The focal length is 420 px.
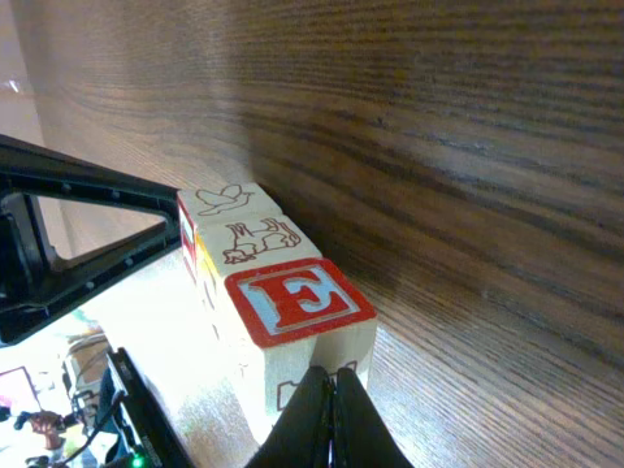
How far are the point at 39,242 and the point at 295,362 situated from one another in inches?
4.73

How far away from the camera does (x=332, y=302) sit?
0.323ft

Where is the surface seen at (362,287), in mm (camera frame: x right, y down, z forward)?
(16, 17, 130)

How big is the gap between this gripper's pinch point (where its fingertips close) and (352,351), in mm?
10

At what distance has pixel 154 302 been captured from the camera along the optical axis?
0.363 meters

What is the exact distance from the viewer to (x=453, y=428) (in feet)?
0.367

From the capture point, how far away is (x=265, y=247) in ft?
0.393

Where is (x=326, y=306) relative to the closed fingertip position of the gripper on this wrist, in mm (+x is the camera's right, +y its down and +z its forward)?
(0, -18, 2)

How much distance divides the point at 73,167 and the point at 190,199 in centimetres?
4.1

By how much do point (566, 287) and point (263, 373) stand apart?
0.062 meters

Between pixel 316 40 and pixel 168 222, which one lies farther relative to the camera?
pixel 168 222

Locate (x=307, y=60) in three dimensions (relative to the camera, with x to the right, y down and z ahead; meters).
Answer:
(-0.001, -0.052, 0.125)

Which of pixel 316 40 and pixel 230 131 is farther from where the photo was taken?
pixel 230 131

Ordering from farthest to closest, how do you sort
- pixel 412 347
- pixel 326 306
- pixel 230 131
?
pixel 230 131, pixel 412 347, pixel 326 306

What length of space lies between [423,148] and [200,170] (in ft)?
0.458

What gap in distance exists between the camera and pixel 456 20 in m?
0.084

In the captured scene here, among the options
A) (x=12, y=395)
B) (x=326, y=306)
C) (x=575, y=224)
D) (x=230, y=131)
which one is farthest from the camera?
(x=12, y=395)

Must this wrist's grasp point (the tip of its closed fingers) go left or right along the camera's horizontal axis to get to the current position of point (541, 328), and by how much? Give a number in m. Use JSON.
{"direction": "right", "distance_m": 0.044}

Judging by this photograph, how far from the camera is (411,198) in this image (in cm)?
10.5

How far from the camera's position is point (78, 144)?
1.586 feet

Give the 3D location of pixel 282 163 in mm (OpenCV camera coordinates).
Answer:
(-10, -25, 149)

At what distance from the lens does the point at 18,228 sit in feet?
0.464

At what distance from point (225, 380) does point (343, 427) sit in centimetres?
20.7

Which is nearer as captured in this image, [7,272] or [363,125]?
[363,125]

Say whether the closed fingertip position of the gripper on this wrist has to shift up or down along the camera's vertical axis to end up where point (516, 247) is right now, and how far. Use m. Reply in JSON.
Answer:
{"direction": "up", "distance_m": 0.032}

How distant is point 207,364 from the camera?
279 millimetres

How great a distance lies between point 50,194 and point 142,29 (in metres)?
0.135
